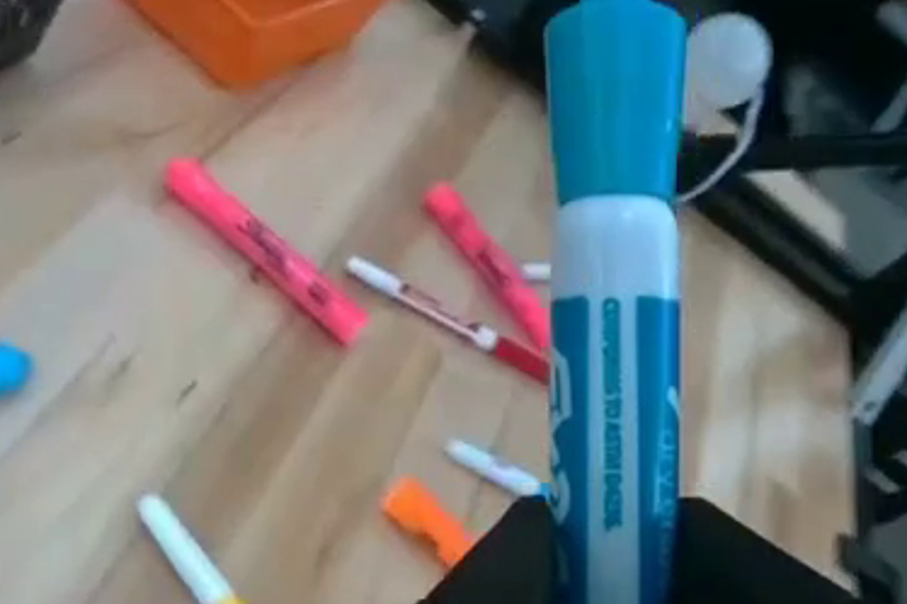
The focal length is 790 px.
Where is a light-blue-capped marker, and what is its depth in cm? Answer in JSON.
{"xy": [619, 35], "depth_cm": 9.8}
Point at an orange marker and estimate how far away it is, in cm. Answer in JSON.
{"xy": [413, 508], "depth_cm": 35.6}
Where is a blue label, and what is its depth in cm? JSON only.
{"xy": [655, 311], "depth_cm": 9.8}
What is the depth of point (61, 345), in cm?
31.6
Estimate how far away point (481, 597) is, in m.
0.07
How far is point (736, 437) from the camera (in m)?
0.54
